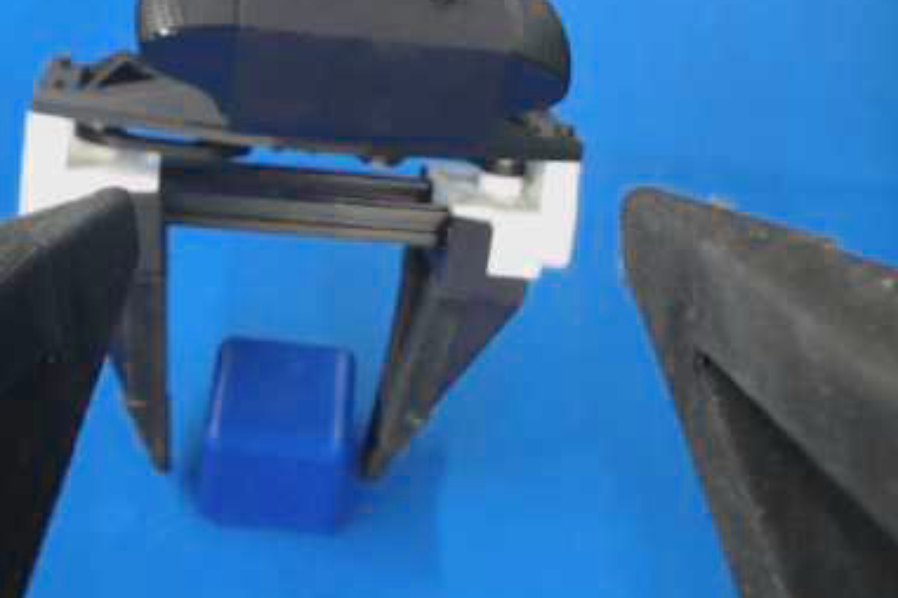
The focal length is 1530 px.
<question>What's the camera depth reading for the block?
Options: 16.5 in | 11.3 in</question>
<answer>16.5 in</answer>
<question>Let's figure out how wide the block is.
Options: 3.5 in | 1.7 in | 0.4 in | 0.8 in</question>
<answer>1.7 in</answer>
